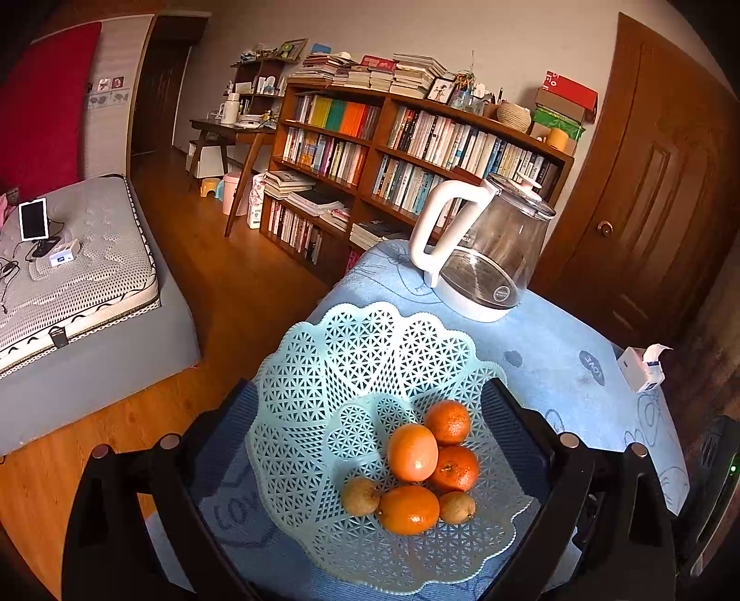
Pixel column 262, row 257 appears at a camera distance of 1.743 m.
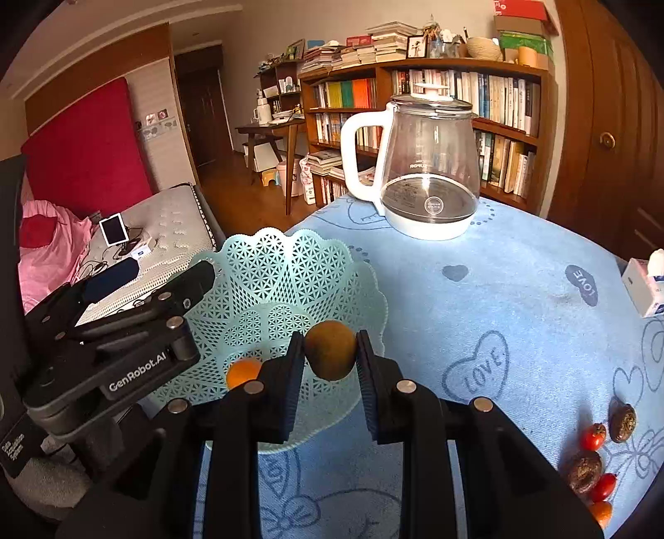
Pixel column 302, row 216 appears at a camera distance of 2.064 m.
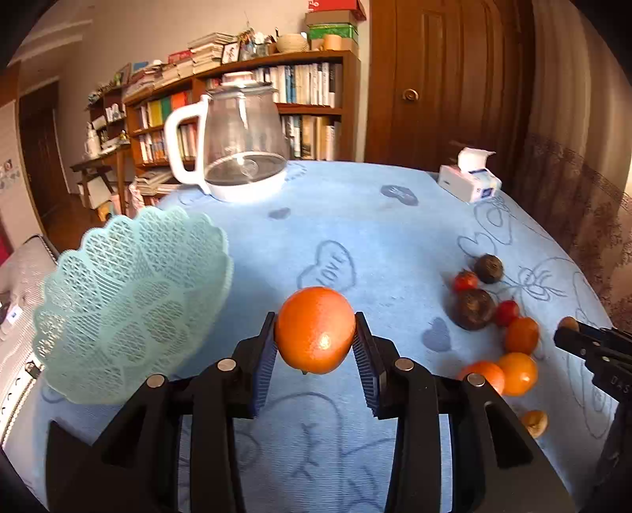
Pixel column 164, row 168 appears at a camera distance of 1.536 m.
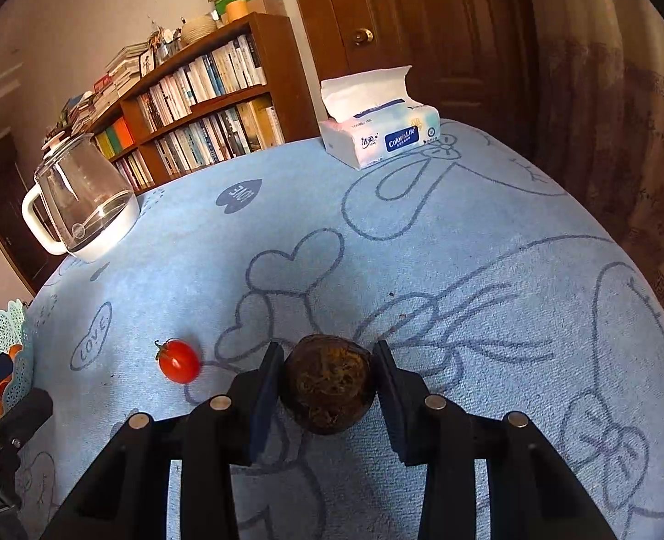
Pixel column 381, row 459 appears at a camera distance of 0.102 m.
